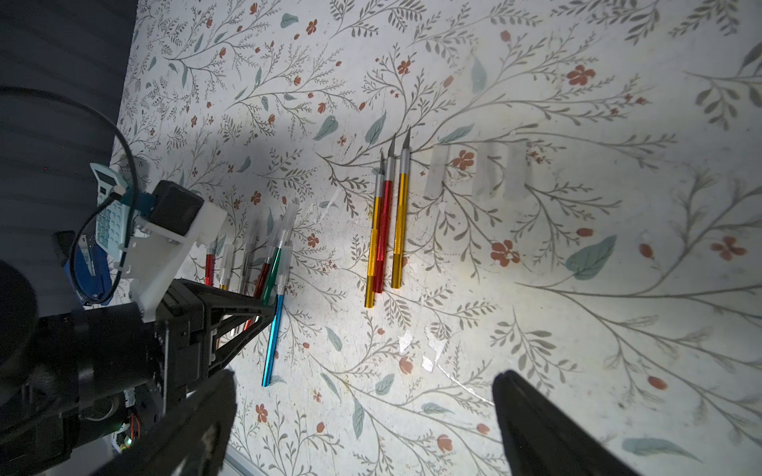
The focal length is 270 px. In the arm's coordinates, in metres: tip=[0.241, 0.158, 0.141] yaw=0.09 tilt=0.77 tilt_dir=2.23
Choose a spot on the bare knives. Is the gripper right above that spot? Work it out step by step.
Bare knives: pixel (385, 230)
Going straight down, the gripper lands at: (447, 329)
Error right in the image ≈ -0.049 m
Error up in the image ≈ 0.077 m
Image right, in the arm's axes = (cos(yaw), sin(yaw)) = (cos(0.09), sin(0.09)) = (0.996, 0.090)
Image up, in the arm's axes = (-sin(yaw), cos(yaw)) = (-0.090, 0.996)
Move = error right * image right + error up * image up = -0.049 * (0.996, 0.090) + 0.077 * (-0.090, 0.996) = (-0.056, 0.072) m
Goal = tip + move = (0.241, 0.158) + (-0.056, 0.072) = (0.185, 0.230) m
Length of the move = sqrt((-0.056)^2 + 0.072^2) = 0.091 m
Lined up (within 0.02 m)? 0.091 >= 0.02, so no
